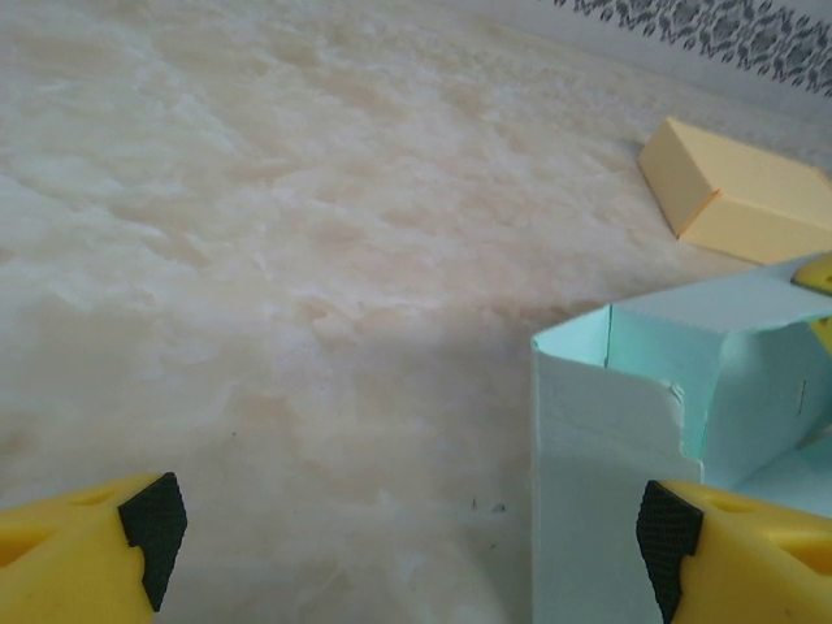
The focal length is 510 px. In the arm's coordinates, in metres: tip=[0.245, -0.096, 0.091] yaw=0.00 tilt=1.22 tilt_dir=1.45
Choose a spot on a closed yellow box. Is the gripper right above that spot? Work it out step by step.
Closed yellow box: pixel (741, 195)
Where the gripper would land: (321, 608)
Gap right in the picture ≈ 0.248 m
Gap up in the picture ≈ 0.260 m
Picture right, in the arm's axes = (cos(yaw), sin(yaw)) = (cos(0.00), sin(0.00)) = (1.000, 0.000)
Picture up, in the arm's axes = (-sin(yaw), cos(yaw)) = (0.000, 1.000)
Move = gap right × picture right + gap up × picture up = 0.248 × (1.000, 0.000) + 0.260 × (0.000, 1.000) = (0.248, 0.260) m
New position = tip + move = (0.245, -0.096) + (0.248, 0.260) = (0.493, 0.164) m
Distance to move = √(0.248² + 0.260²) = 0.359 m
Lined up (within 0.02 m)? 0.359 ≥ 0.02, so no
